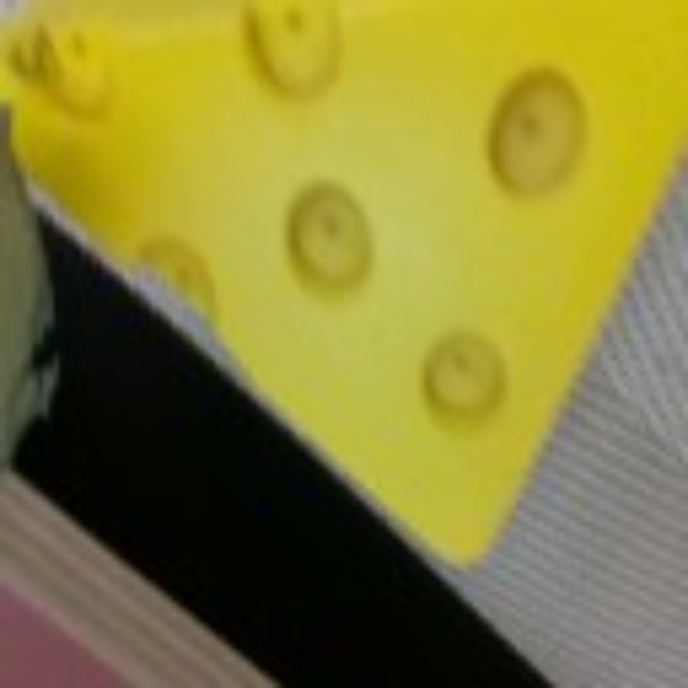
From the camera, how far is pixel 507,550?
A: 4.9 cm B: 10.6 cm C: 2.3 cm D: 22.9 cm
B
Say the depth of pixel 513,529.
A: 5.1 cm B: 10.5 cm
B
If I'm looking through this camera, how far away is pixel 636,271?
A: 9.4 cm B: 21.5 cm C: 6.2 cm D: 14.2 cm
A
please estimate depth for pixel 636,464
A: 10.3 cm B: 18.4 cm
A
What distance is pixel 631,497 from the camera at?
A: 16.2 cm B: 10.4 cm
B
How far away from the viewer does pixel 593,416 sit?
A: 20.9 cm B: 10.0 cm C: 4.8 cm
B
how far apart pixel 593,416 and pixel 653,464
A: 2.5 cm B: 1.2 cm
B
